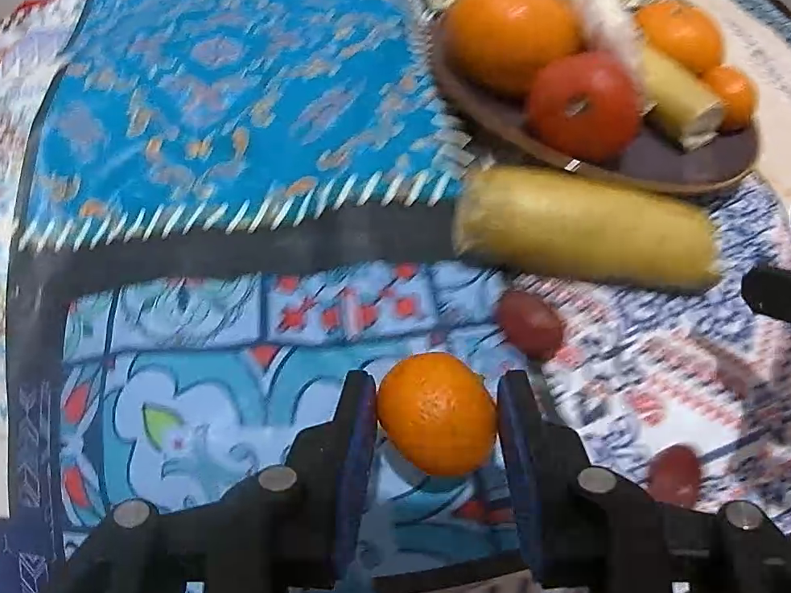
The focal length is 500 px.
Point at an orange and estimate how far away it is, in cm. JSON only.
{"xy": [436, 411], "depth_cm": 11.1}
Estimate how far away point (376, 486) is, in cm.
14.5
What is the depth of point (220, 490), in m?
0.13
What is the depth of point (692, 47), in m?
0.24
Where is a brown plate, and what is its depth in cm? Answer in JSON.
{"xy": [650, 164], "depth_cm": 22.4}
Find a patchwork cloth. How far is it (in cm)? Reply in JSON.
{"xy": [83, 346], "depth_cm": 15.8}
